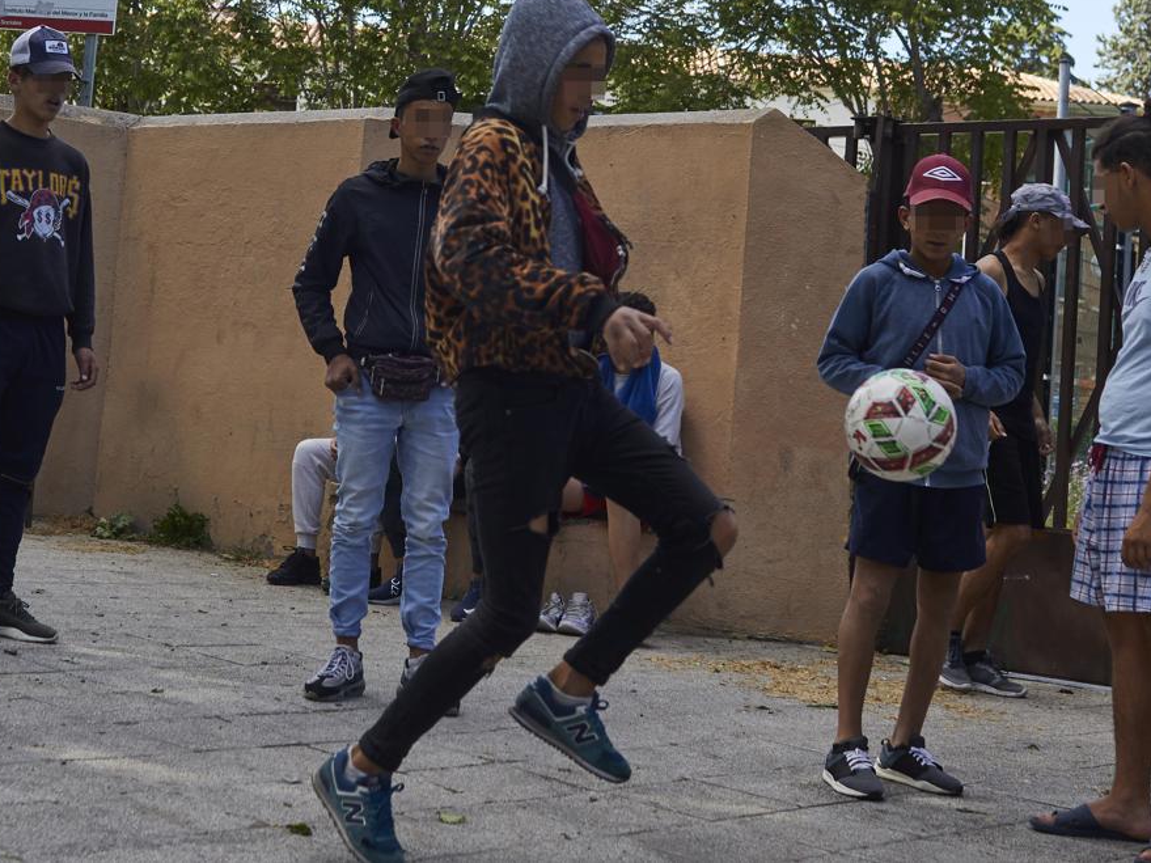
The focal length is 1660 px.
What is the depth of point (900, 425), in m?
4.527
